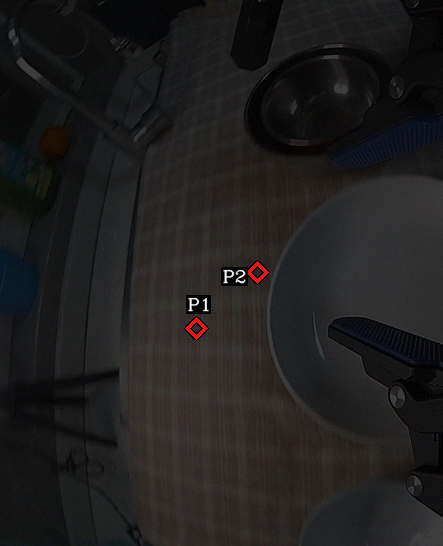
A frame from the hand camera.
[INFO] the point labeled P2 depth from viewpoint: 30.3 cm
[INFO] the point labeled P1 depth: 32.6 cm
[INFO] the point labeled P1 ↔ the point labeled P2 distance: 8.6 cm
